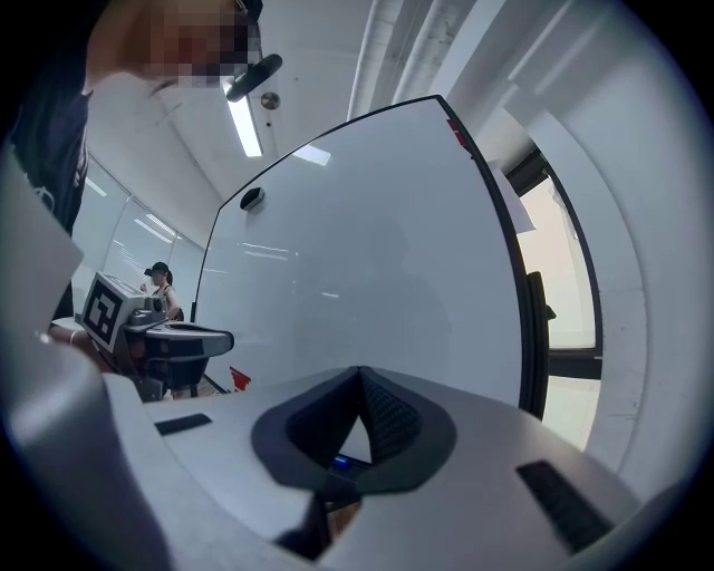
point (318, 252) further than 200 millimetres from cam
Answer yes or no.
Yes.
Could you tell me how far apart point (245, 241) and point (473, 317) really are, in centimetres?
Around 67.4 centimetres, point to point.
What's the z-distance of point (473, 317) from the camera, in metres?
Close to 0.211 metres.
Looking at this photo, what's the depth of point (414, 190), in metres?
The camera is 0.289 metres from point (414, 190).
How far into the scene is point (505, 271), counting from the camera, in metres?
It's roughly 0.200 metres from the lens.
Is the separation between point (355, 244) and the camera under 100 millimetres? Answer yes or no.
No.
